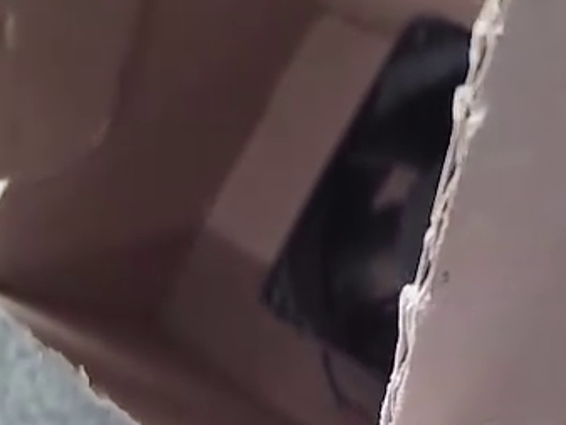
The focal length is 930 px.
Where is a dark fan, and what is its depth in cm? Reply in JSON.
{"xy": [366, 234], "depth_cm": 25.6}
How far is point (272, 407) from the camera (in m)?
0.280
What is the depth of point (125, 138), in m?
0.248
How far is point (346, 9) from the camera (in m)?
0.273
